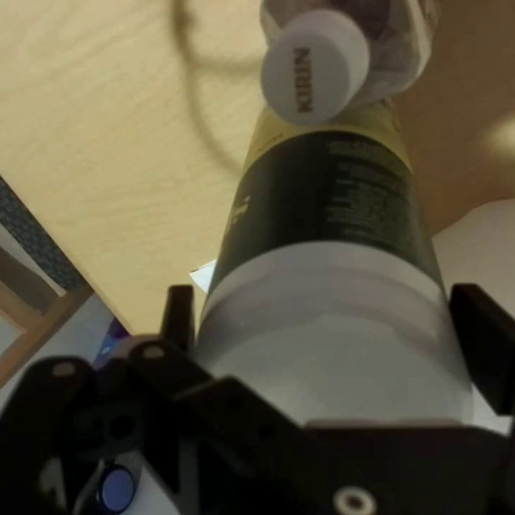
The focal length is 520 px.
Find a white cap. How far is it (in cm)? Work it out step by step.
Position in the image: (318, 56)
Edge pixels: (277, 38), (353, 95)
Apparent span = sqrt((353 - 277)**2 + (95 - 38)**2) = 95 px
Physical span ~ 2.8 cm
Depth = focal length * physical span / apparent span = 520 * 2.8 / 95 = 15.3 cm
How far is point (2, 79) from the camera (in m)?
0.482
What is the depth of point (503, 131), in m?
0.356
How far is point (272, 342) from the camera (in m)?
0.130
